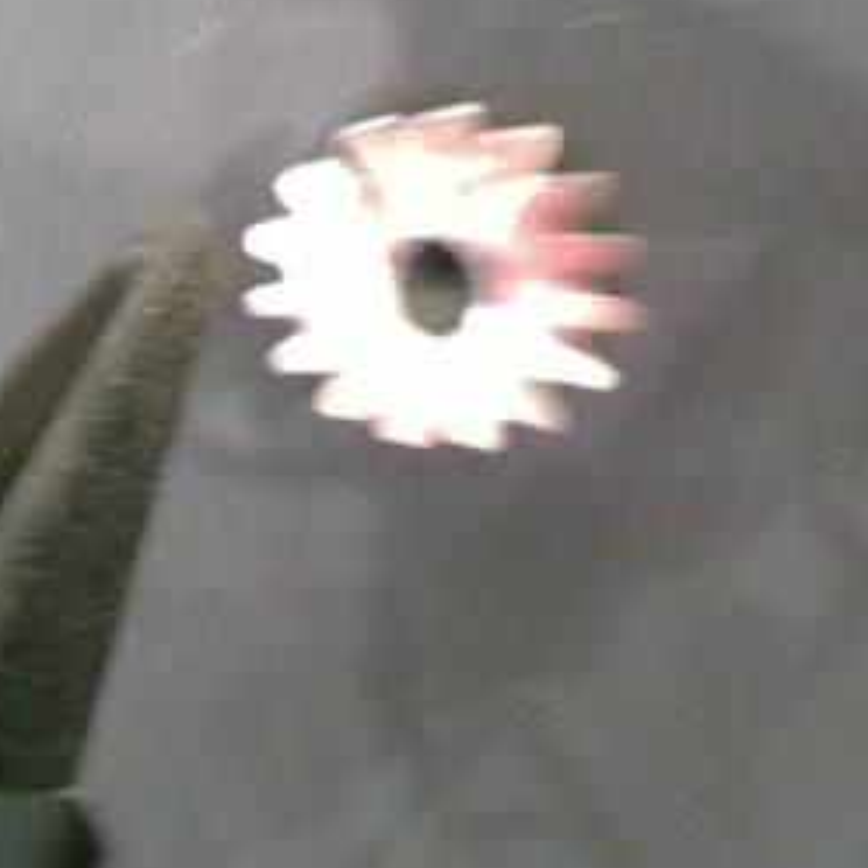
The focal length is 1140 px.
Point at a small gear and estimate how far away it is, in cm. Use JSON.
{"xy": [439, 260], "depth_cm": 15.4}
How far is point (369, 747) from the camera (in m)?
0.218
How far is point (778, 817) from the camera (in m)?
0.225
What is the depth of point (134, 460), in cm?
10.1
